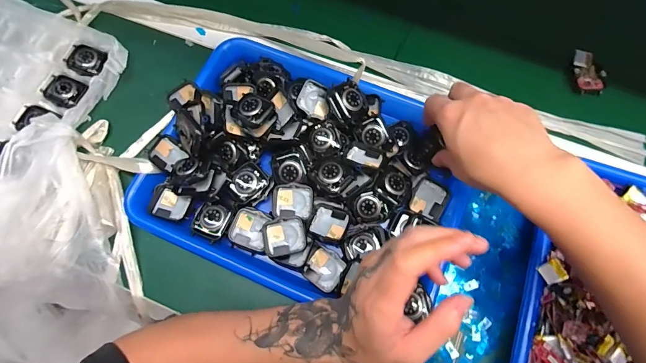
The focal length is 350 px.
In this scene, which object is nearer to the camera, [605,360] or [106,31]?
[605,360]

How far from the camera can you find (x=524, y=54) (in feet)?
2.93

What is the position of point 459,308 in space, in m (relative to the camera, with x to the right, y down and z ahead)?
(0.093, 0.086, 0.234)

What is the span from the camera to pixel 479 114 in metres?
0.29

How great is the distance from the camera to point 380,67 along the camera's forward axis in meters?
0.43

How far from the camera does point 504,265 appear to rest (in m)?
0.36

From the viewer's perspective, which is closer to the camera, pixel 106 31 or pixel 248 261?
pixel 248 261

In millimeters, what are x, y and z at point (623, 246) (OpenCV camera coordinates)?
(187, 40, 214)

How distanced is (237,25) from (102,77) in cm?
17.9

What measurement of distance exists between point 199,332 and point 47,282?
184 mm

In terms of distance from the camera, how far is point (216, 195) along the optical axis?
35.5cm

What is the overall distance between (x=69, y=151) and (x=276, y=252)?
0.26 meters

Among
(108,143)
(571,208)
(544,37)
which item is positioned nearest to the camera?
(571,208)

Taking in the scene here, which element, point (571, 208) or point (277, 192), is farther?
point (277, 192)

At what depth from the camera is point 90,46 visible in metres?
0.44

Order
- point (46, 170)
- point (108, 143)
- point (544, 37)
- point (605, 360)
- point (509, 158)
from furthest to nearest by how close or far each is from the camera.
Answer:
point (544, 37)
point (108, 143)
point (46, 170)
point (605, 360)
point (509, 158)

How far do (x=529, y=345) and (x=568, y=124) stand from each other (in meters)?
0.26

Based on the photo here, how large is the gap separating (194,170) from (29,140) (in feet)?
0.62

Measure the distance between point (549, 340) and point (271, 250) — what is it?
267 millimetres

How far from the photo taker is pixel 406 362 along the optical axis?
0.798ft

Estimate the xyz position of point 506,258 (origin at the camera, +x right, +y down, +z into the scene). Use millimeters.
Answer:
(194, 81, 365)

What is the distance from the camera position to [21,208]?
361mm

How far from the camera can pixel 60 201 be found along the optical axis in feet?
1.23
